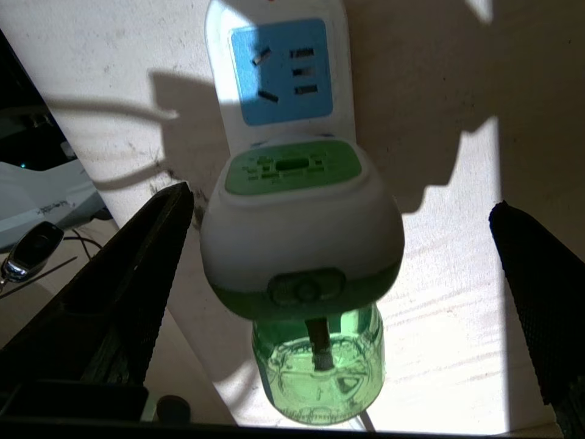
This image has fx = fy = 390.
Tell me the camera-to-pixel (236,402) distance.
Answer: 29.5 cm from the camera.
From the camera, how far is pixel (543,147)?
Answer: About 19.5 cm.
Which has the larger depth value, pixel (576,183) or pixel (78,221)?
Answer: Pixel (78,221) sits farther back.
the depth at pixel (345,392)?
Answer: 13.2 cm, roughly.
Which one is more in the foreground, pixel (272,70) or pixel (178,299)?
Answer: Should be pixel (272,70).
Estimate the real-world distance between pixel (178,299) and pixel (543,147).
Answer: Roughly 22.2 cm in a straight line.
